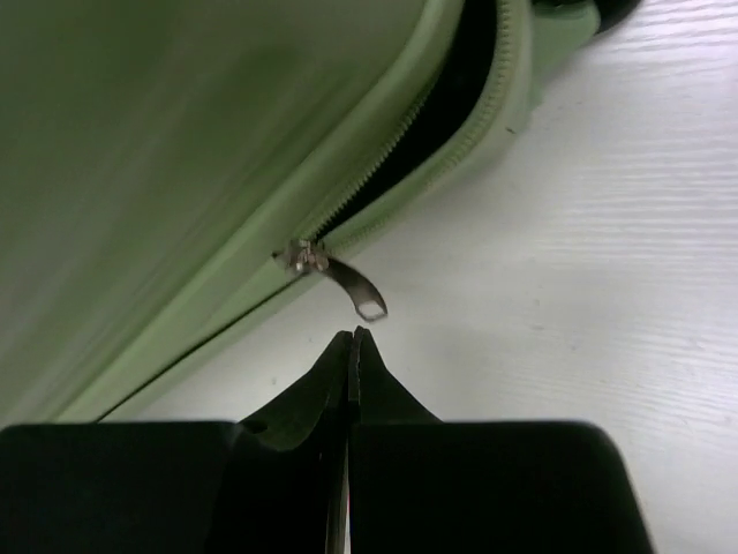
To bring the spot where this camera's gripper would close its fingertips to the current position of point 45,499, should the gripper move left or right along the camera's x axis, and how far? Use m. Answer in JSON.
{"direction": "left", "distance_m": 0.017}

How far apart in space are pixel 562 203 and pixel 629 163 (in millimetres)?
33

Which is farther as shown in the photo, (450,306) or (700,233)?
(450,306)

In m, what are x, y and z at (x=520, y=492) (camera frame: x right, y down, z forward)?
(0.010, 0.014, 0.030)

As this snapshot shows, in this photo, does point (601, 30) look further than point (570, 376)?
No

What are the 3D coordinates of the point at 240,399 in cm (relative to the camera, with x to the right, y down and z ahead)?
(-9.9, 9.1, 34.5)

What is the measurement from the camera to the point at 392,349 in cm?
27.8

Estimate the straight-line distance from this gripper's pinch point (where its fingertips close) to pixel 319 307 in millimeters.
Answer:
147

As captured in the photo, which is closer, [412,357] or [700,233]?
[700,233]

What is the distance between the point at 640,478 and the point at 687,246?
122 millimetres

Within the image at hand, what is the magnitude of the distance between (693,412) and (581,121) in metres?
0.148

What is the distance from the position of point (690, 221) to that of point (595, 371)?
8.3 cm

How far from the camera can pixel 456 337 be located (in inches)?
10.18

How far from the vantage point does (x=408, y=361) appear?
10.84 inches

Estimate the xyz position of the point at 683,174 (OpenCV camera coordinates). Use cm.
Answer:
(13.6, -4.6, 19.7)

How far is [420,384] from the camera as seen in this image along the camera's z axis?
0.276 m

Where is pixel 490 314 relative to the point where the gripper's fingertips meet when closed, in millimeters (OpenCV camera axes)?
(70, -1, 98)

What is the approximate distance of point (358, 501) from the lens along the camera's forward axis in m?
0.030

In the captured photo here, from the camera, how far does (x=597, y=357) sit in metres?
0.228

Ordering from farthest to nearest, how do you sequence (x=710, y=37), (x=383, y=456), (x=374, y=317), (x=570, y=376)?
(x=374, y=317) > (x=570, y=376) > (x=710, y=37) > (x=383, y=456)

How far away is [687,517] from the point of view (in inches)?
8.98

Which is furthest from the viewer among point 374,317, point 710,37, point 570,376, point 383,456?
point 374,317

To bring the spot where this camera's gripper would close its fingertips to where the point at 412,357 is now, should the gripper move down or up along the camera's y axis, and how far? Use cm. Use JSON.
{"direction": "down", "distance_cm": 2.7}

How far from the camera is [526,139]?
0.220 meters

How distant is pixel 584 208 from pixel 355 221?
0.429ft

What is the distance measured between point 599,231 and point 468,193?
0.215 feet

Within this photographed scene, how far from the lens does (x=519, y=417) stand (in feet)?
0.832
